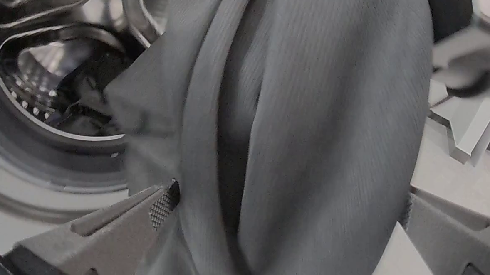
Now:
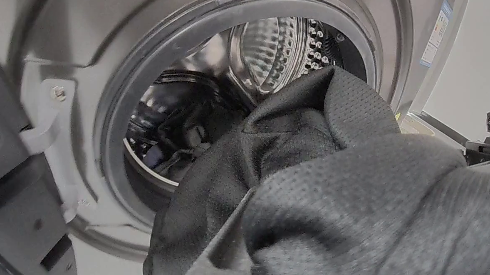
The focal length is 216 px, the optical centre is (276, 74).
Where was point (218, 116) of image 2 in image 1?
[108, 65]
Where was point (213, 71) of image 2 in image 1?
[114, 25]
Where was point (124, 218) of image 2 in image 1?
out of view
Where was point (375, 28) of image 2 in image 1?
out of view
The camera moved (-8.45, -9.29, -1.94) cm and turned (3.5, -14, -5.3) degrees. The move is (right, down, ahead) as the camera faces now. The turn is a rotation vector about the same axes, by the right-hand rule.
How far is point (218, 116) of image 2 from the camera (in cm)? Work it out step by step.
Same point in image 1: (108, 65)
Lens distortion: too large to triangulate
Depth ≈ 37.7 cm
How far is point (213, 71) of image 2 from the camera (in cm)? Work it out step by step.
Same point in image 1: (114, 25)
Lens distortion: too large to triangulate
Depth ≈ 45.9 cm
